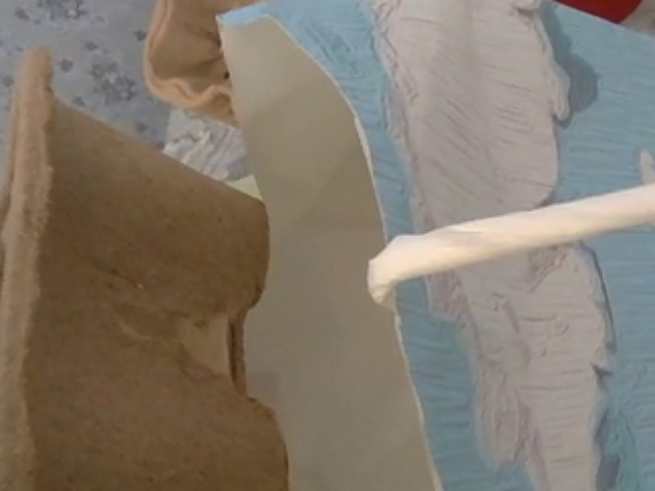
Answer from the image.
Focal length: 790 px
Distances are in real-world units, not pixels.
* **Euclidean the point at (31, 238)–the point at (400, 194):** 2.0 inches
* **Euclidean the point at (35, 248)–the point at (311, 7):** 2.0 inches
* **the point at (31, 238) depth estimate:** 4.5 inches
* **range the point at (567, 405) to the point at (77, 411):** 2.8 inches
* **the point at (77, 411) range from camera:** 4.4 inches
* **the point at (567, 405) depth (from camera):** 4.6 inches
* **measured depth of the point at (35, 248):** 4.5 inches
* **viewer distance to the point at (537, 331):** 4.6 inches
